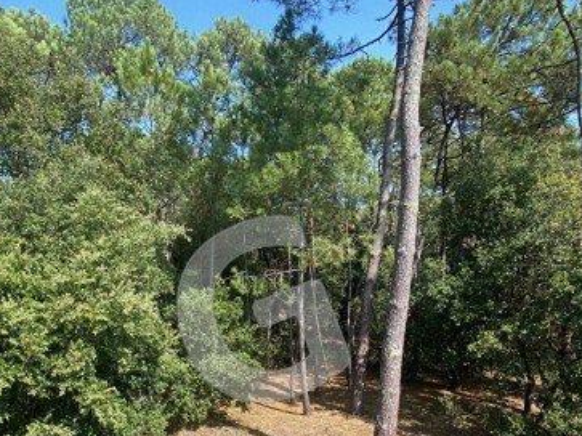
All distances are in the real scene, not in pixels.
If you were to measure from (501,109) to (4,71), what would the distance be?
981cm

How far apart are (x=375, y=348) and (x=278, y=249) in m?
3.65

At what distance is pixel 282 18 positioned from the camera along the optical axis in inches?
375

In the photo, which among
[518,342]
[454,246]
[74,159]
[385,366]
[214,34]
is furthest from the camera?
[214,34]

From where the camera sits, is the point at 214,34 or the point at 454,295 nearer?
the point at 454,295

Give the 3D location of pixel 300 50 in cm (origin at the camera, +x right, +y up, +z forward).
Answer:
(12, 272, 948)

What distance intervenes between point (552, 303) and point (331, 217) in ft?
13.5

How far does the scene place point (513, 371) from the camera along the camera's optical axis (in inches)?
272

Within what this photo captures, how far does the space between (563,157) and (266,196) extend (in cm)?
745

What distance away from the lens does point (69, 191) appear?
7.36 m

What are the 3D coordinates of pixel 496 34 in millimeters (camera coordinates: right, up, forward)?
(3786, 3270, 10729)

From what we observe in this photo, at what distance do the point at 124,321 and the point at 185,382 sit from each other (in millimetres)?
3354

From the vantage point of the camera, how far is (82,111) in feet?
31.2

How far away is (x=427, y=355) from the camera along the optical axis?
32.7 feet

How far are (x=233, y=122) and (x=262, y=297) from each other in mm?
3368

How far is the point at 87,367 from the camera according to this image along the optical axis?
4360mm

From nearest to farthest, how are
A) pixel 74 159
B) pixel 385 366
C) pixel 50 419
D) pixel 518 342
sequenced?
pixel 50 419, pixel 385 366, pixel 518 342, pixel 74 159

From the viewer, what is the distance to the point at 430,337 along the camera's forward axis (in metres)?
9.65

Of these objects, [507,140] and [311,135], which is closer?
[311,135]

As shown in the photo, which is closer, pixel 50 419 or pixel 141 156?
pixel 50 419

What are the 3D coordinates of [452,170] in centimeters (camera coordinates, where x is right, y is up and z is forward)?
(336, 86, 1146)

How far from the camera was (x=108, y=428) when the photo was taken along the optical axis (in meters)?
4.71

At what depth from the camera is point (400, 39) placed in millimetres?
9701
